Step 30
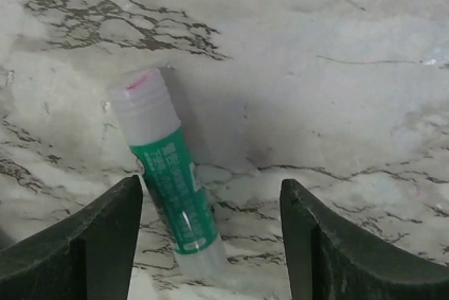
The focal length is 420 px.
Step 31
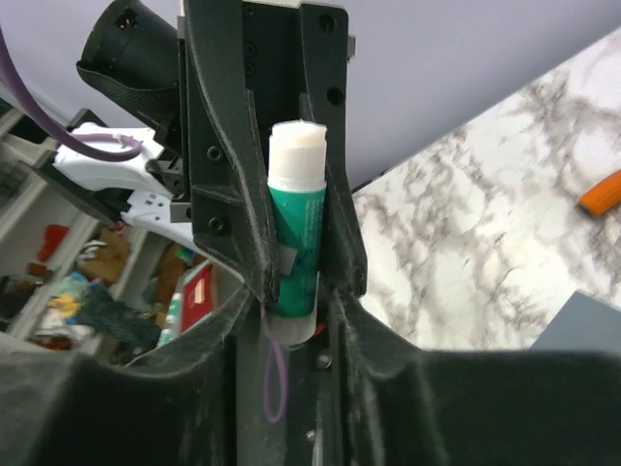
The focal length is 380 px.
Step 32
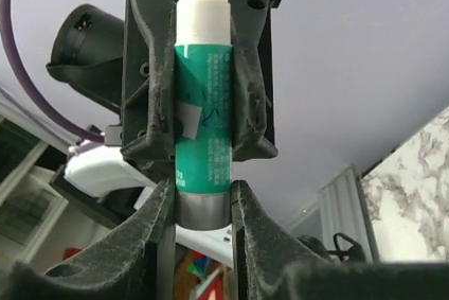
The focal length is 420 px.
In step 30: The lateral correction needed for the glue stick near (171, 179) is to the left.
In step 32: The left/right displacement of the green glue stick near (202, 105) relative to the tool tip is 0.1 cm left.
